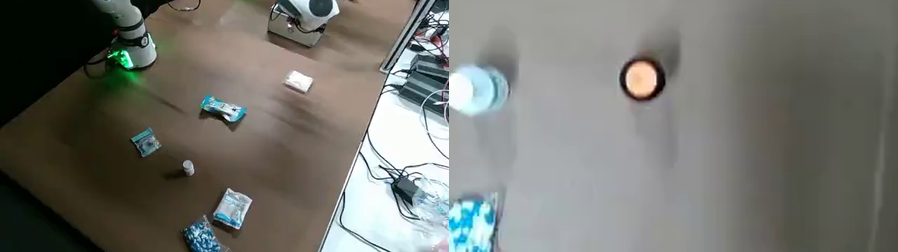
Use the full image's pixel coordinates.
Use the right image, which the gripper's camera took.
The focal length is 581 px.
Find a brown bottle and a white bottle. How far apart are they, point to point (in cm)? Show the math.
Brown bottle: pixel (640, 78), depth ≈ 53.1 cm
White bottle: pixel (475, 91), depth ≈ 54.1 cm
Gap in the image plane ≈ 15.6 cm
Depth gap = 54.1 − 53.1 = 1.0 cm
Straight-line distance = √(gap in the image plane² + depth gap²) = √(15.6² + 1.0²) = 15.6 cm
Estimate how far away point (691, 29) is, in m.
0.621
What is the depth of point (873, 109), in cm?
63.0
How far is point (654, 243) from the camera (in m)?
0.648
